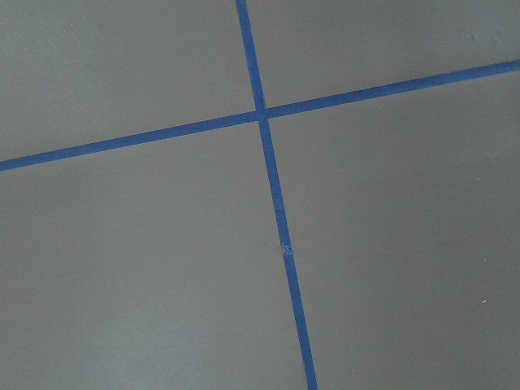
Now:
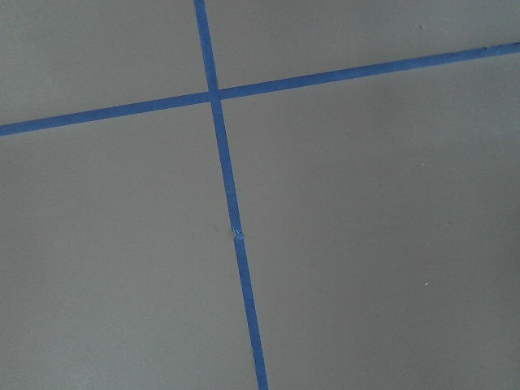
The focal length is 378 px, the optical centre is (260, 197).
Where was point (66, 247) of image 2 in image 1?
[124, 262]
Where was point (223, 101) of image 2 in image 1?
[270, 120]
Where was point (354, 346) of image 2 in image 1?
[406, 362]
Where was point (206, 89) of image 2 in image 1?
[254, 109]
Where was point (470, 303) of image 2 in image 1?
out of view
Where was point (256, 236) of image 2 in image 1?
[305, 252]
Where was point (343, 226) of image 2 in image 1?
[393, 241]
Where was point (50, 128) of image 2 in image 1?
[108, 151]
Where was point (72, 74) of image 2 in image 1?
[127, 99]
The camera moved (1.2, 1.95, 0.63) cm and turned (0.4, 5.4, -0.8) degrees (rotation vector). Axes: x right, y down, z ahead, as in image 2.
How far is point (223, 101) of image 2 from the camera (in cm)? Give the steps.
Match in image 1: (270, 120)
Lens distortion: small
Corrected for the turn = (270, 120) rotated by (-0.4, -5.4, 0.8) degrees = (235, 123)
Disparity in y = 123 - 101 = 22 px
Pixels from centre = 123 - 197 = -74 px
Depth = (focal length * move down - pixels from centre * move ahead) / disparity = (378 * 1.95 - (-74) * 0.63) / 22 = (737.1 - (-46.62)) / 22 = 783.72 / 22 = 35.6 cm
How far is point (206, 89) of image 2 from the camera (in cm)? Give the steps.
Match in image 1: (254, 109)
Lens distortion: small
Corrected for the turn = (254, 109) rotated by (-0.4, -5.4, 0.8) degrees = (219, 111)
Disparity in y = 111 - 89 = 22 px
Pixels from centre = 111 - 197 = -86 px
Depth = (focal length * move down - pixels from centre * move ahead) / disparity = (378 * 1.95 - (-86) * 0.63) / 22 = (737.1 - (-54.18)) / 22 = 791.28 / 22 = 36.0 cm
